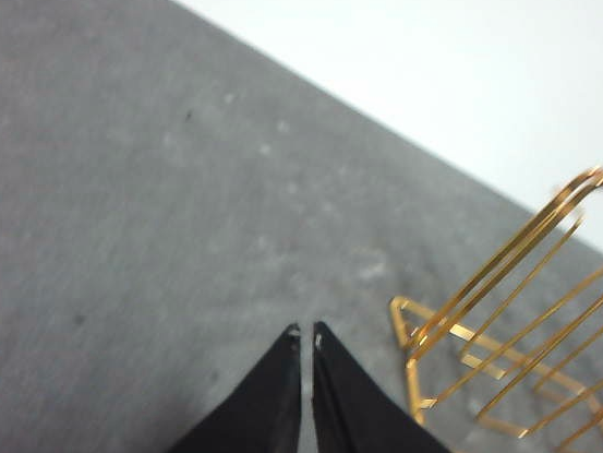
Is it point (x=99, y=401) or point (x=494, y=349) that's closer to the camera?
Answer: point (x=99, y=401)
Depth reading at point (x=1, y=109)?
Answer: 32.5 cm
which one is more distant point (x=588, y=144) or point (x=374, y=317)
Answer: point (x=588, y=144)
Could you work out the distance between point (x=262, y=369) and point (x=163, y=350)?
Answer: 17.3 cm
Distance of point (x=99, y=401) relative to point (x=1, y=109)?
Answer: 21.3 cm
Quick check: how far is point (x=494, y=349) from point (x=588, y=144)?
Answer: 50.0 cm
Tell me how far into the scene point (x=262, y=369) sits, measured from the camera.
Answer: 9.9 cm
